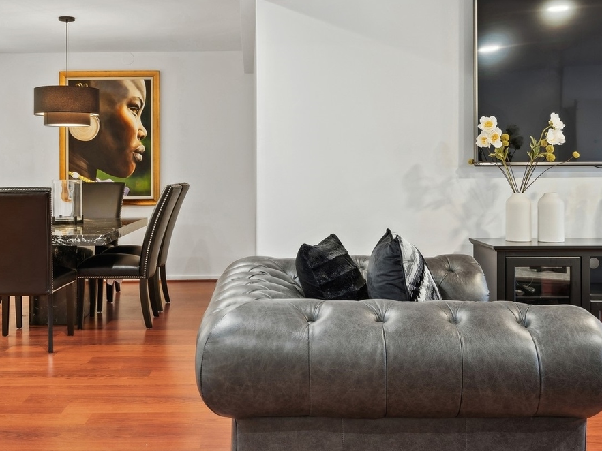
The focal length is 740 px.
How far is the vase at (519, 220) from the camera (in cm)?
393.6
